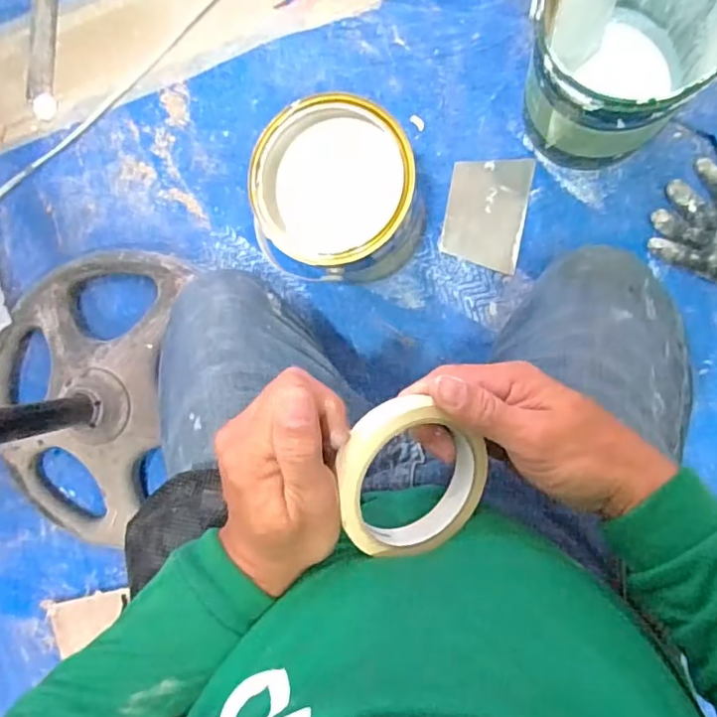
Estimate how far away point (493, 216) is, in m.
0.704
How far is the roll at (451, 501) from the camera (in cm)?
32.0
